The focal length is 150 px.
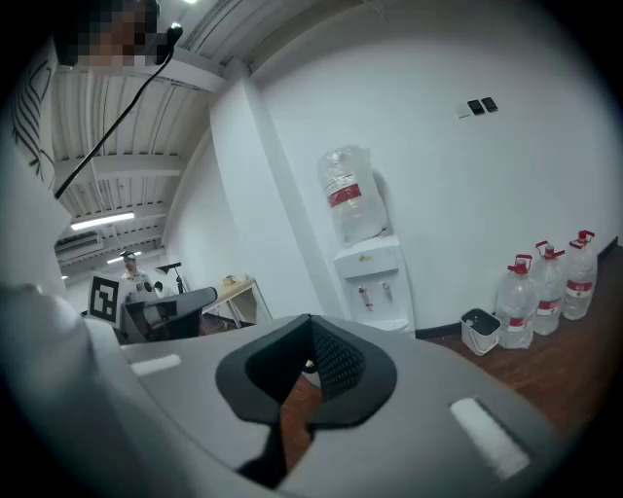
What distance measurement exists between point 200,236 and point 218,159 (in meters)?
1.574

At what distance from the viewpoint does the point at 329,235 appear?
1.016 m

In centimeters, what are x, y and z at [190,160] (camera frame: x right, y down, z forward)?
(-179.7, -128.3, 161.8)

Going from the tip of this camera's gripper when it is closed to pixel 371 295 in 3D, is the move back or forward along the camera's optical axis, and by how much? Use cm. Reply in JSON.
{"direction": "forward", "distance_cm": 55.4}

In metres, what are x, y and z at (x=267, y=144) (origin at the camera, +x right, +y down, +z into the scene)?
(-0.303, -0.694, 0.860)

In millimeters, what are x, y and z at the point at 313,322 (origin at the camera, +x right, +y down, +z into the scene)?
(2, 54, 98)

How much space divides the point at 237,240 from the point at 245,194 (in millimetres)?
787

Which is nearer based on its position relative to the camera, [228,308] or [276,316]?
[276,316]

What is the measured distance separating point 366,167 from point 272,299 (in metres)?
1.086

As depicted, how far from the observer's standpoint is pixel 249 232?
1.052m

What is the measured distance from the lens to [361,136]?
75.6 cm

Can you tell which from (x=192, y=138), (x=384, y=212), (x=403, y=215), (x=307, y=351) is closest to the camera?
(x=307, y=351)

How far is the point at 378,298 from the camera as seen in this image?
648mm

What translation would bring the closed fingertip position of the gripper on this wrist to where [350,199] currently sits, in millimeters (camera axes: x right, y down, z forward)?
(177, -256, 505)

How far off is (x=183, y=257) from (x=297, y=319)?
4125 millimetres

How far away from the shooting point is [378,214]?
0.632m

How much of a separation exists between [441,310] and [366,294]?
642 mm

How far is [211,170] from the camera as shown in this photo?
62.01 inches

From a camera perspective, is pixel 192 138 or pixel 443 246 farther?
pixel 192 138

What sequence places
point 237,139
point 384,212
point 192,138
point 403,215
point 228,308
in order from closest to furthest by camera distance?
point 384,212
point 403,215
point 237,139
point 192,138
point 228,308

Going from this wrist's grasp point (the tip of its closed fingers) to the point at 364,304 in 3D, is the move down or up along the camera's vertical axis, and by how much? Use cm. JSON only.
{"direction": "down", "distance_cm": 24.2}

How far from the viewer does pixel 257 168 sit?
0.876m

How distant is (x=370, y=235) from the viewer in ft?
2.194

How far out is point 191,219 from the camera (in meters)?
2.158

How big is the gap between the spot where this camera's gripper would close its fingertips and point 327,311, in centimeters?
91.6

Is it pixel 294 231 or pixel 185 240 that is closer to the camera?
pixel 294 231

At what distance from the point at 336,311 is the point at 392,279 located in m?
0.586
